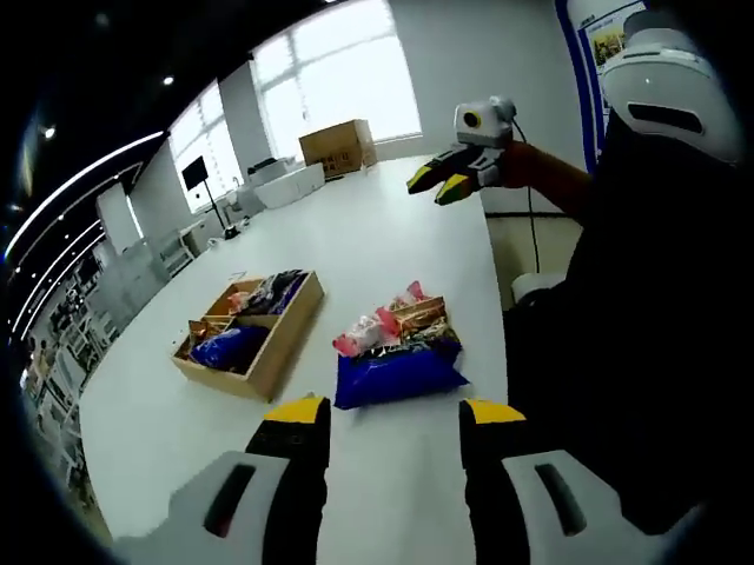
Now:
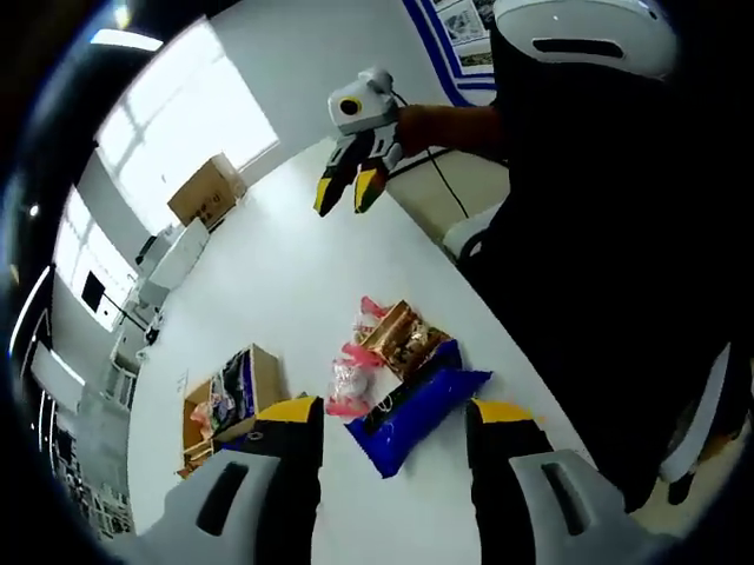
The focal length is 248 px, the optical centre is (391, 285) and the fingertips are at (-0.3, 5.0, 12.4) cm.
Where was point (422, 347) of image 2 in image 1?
[434, 337]
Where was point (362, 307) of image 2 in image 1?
[409, 287]
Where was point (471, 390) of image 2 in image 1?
[451, 386]
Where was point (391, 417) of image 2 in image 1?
[374, 363]
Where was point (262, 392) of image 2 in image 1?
[297, 305]
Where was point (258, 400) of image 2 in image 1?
[290, 309]
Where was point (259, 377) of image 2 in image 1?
[302, 295]
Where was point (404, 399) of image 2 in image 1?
[392, 356]
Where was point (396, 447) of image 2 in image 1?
[363, 392]
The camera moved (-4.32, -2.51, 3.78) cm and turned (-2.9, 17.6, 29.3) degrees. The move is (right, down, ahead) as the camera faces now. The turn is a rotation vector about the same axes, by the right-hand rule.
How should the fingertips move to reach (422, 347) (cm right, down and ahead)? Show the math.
In image 1: (434, 337)
Lens distortion: small
Without the rotation = (434, 337) rotated by (2.9, -17.6, -29.3) degrees = (377, 316)
Parallax in x = 377 - 422 = -45 px
Pixels from centre = 377 - 391 = -14 px
Depth = (focal length * move right - pixels from centre * move ahead) / parallax = (248 * (-4.32) - (-14) * 3.78) / (-45) = (-1071.36 - (-52.92)) / (-45) = -1018.44 / (-45) = 22.6 cm
Right of the camera = (x - centre x) * depth / focal length = (422 - 391) * 22.6 / 248 = 2.8 cm
Down from the camera = (y - centre y) * depth / focal length = (347 - 285) * 22.6 / 248 = 5.7 cm
Offset = (right, down, depth) - fingertips = (2.8, 5.7, 22.6) - (-0.3, 5.0, 12.4) = (3.1, 0.7, 10.2) cm
Between the fingers? no
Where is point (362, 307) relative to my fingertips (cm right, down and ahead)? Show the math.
In image 1: (409, 287)
Lens distortion: small
Without the rotation = (409, 287) rotated by (2.9, -17.6, -29.3) degrees = (330, 285)
Parallax in x = 330 - 362 = -32 px
Pixels from centre = 330 - 391 = -61 px
Depth = (focal length * move right - pixels from centre * move ahead) / parallax = (248 * (-4.32) - (-61) * 3.78) / (-32) = (-1071.36 - (-230.58)) / (-32) = -840.78 / (-32) = 26.3 cm
Right of the camera = (x - centre x) * depth / focal length = (362 - 391) * 26.3 / 248 = -3.1 cm
Down from the camera = (y - centre y) * depth / focal length = (307 - 285) * 26.3 / 248 = 2.3 cm
Offset = (right, down, depth) - fingertips = (-3.1, 2.3, 26.3) - (-0.3, 5.0, 12.4) = (-2.8, -2.7, 13.9) cm
Between the fingers? no
